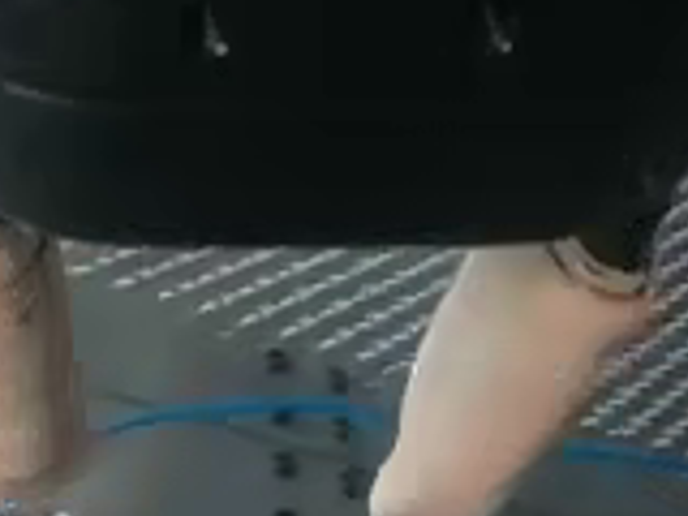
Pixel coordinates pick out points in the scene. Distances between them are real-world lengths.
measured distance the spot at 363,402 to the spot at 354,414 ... 1.4 centimeters.
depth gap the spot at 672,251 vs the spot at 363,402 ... 23.4 centimeters.
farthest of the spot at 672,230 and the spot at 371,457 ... The spot at 672,230.
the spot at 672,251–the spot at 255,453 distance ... 37.9 centimeters.
